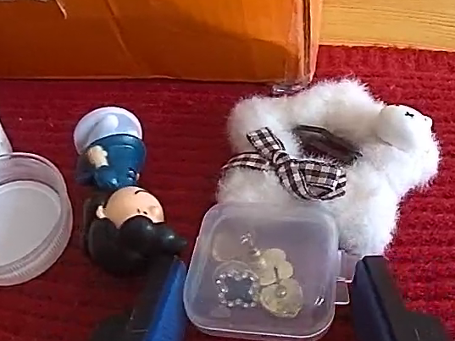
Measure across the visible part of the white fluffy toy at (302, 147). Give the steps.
True size ≈ 5.6 cm
Edges: (229, 118), (411, 190)
Size in pixels = √((411 − 229)² + (190 − 118)²) = 196 px
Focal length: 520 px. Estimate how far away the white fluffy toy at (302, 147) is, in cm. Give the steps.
Distance = focal length × true size ÷ size in pixels = 520 × 5.6 ÷ 196 = 14.9 cm
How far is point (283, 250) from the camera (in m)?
0.118
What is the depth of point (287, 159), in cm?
13.7
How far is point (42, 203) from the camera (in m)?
0.143
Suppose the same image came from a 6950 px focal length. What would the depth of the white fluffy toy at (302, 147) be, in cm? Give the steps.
Distance = focal length × true size ÷ size in pixels = 6950 × 5.6 ÷ 196 = 198.6 cm
